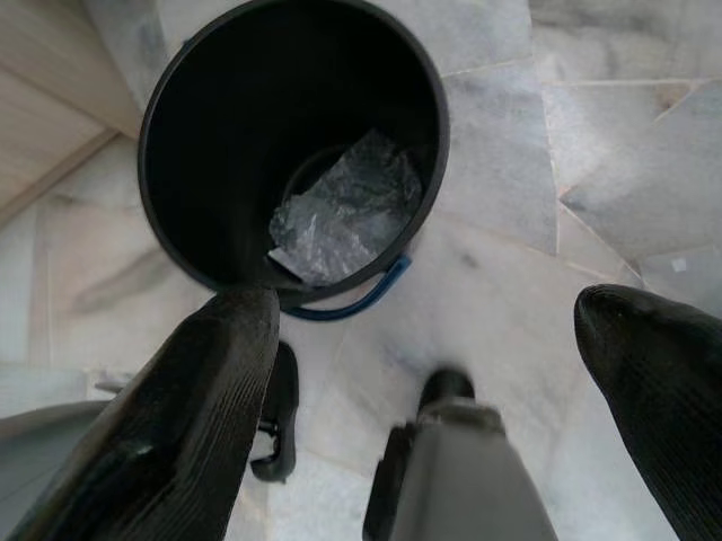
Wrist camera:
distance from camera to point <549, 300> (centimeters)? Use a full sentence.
From where the picture was taken, point <549, 300> is about 61.2 cm away.
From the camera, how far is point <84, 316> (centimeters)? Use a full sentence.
Point <84, 316> appears at a camera distance of 75.6 cm.
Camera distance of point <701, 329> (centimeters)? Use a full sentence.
Point <701, 329> lies at roughly 6.9 cm from the camera.
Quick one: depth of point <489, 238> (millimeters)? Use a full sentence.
In this image, the depth of point <489, 238> is roughly 628 mm.
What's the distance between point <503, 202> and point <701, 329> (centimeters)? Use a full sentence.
The vector from point <503, 202> to point <701, 329> has a length of 58.6 cm.
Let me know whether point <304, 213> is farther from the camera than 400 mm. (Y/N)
Y
